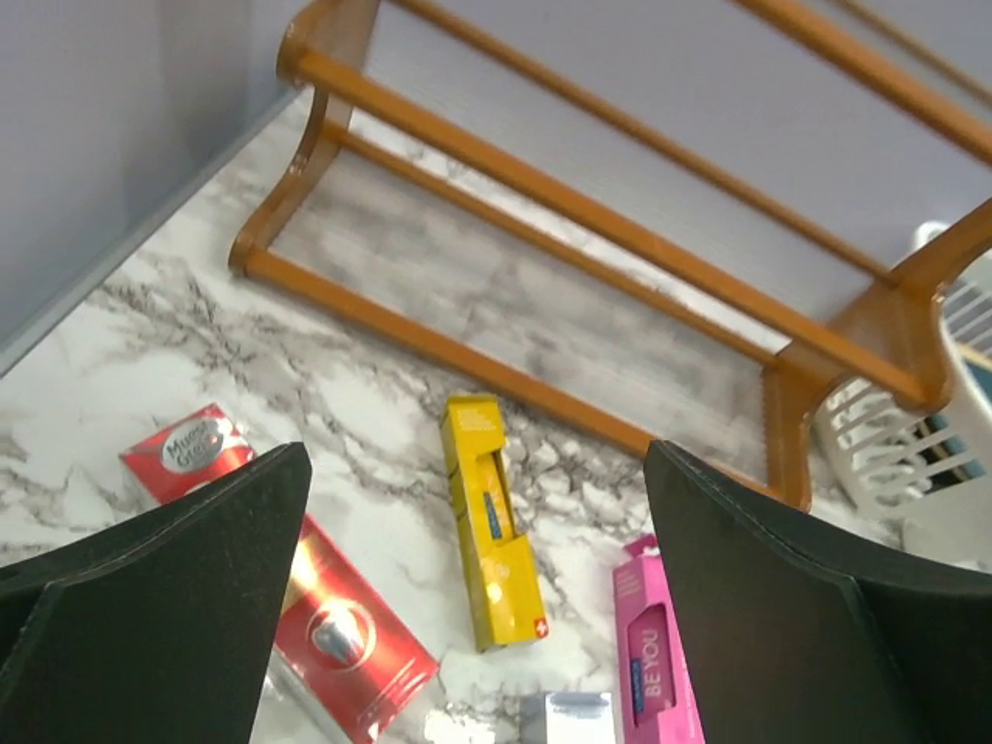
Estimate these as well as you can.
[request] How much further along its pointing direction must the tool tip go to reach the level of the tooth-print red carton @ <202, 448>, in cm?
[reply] The tooth-print red carton @ <202, 448>: 9.8cm.
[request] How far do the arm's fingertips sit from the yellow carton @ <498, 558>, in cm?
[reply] The fingertips are 23.8cm from the yellow carton @ <498, 558>.
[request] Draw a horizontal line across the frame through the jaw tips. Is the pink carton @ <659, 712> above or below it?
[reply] The pink carton @ <659, 712> appears below the jaw tips in the frame.
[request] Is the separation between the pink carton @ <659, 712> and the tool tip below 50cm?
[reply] yes
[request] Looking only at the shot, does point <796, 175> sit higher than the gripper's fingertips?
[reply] Yes.
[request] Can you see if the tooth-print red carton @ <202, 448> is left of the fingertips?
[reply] yes
